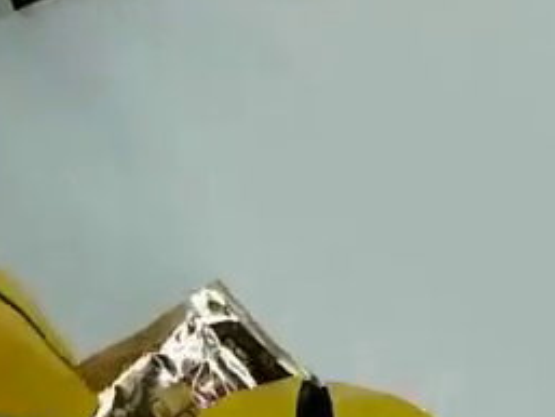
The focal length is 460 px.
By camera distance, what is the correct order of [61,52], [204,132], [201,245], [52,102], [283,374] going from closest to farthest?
[283,374] → [201,245] → [204,132] → [52,102] → [61,52]

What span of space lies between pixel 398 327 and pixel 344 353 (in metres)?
0.02

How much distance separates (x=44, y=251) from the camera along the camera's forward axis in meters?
0.16

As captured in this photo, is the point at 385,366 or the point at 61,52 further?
the point at 61,52

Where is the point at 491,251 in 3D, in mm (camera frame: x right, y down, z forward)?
(80, 17, 157)

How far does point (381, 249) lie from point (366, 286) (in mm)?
17

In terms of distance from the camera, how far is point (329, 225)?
6.64 inches

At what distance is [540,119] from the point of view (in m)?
0.21

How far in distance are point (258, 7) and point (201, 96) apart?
0.410 ft

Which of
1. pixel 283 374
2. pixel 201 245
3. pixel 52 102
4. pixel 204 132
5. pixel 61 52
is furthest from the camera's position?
pixel 61 52

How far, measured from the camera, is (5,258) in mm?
159

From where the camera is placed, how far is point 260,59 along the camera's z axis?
25.6 cm

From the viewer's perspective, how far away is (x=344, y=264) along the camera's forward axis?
0.513 ft

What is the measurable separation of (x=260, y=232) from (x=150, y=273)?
4.3cm

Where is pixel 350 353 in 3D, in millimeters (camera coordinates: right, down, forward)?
(22, 45, 133)

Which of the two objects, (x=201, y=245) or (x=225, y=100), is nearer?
(x=201, y=245)

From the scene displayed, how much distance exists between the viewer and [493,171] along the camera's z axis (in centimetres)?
18.8

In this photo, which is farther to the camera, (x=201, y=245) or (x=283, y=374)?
(x=201, y=245)

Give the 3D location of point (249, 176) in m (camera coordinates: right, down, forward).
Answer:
(-0.012, -0.013, 0.188)

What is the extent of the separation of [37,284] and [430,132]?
183 mm

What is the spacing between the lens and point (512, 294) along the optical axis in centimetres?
14.3

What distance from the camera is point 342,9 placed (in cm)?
31.0
